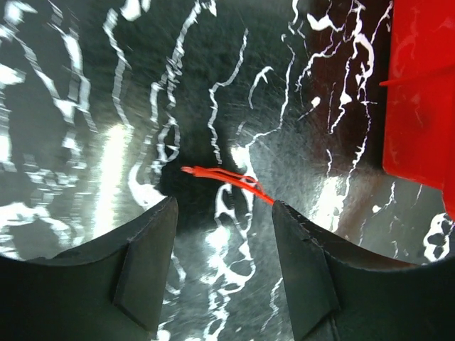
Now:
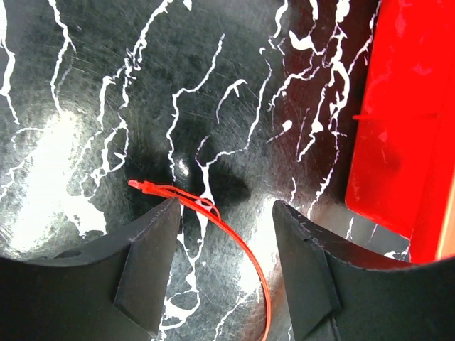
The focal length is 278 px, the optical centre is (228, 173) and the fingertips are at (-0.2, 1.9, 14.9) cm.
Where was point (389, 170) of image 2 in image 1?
[425, 130]
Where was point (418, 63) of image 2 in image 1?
[447, 18]
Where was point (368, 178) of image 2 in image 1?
[404, 141]
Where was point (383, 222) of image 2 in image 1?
[427, 182]
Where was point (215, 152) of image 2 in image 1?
[252, 134]
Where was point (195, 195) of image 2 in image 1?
[240, 174]
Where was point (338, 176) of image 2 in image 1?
[373, 143]
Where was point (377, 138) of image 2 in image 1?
[409, 100]
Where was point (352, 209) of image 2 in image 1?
[392, 173]
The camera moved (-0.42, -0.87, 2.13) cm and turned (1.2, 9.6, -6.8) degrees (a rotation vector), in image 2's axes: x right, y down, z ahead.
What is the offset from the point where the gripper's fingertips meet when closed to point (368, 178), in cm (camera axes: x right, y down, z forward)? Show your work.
Same point in image 1: (404, 141)
Lens distortion: small
Corrected for the turn = (404, 141) rotated by (-1.2, -9.6, 6.8) degrees = (346, 166)
Parallax in x = 346 - 368 = -22 px
Pixels from centre = 346 - 228 = 118 px
Depth = (focal length × move right - pixels from centre × move ahead) / parallax = (278 × (-0.42) - 118 × 2.13) / (-22) = (-116.76 - 251.34) / (-22) = -368.1 / (-22) = 16.7 cm
Right of the camera = (x - centre x) × depth / focal length = (368 - 228) × 16.7 / 278 = 8.4 cm
Down from the camera = (y - centre y) × depth / focal length = (178 - 173) × 16.7 / 278 = 0.3 cm
From the fingertips = (right, down, depth) - fingertips = (8.4, 0.3, 16.7) - (-0.2, 1.9, 14.9) = (8.6, -1.6, 1.8) cm
Would the fingertips close on that exact spot? no
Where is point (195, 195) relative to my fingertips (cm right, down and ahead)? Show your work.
Same point in image 1: (240, 174)
Lens distortion: small
Corrected for the turn = (240, 174) rotated by (-1.2, -9.6, 6.8) degrees = (193, 178)
Parallax in y = 178 - 195 = -17 px
Pixels from centre = 178 - 173 = 5 px
Depth = (focal length × move down - pixels from centre × move ahead) / parallax = (278 × (-0.87) - 5 × 2.13) / (-17) = (-241.86 - 10.65) / (-17) = -252.51 / (-17) = 14.9 cm
Right of the camera = (x - centre x) × depth / focal length = (195 - 228) × 14.9 / 278 = -1.8 cm
Down from the camera = (y - centre y) × depth / focal length = (195 - 173) × 14.9 / 278 = 1.2 cm
From the fingertips = (right, down, depth) - fingertips = (-1.8, 1.2, 14.9) - (-0.2, 1.9, 14.9) = (-1.6, -0.7, 0.0) cm
Would the fingertips close on that exact spot? maybe
